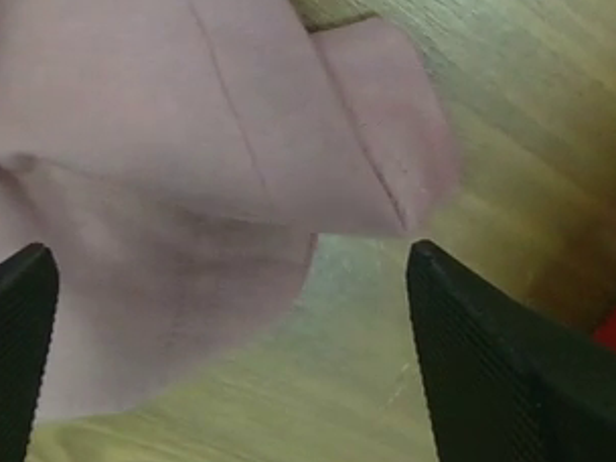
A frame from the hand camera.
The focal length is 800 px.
**Question:** What's the distance from my viewpoint to the spot at (167, 112)? Answer in a sentence.
**Answer:** The camera is 17.9 centimeters from the spot at (167, 112).

**Question:** How far are the spot at (292, 183) and the spot at (35, 290) from each other? Tell me briefly.
**Answer:** Around 7.2 centimeters.

**Question:** Depth-wise, how much farther is the spot at (292, 183) than the spot at (35, 290)? Tell me briefly.
**Answer:** by 5.3 centimeters

**Question:** Need depth of the spot at (272, 82) from the camera. Tell me briefly.
**Answer:** Close to 17.8 centimeters.

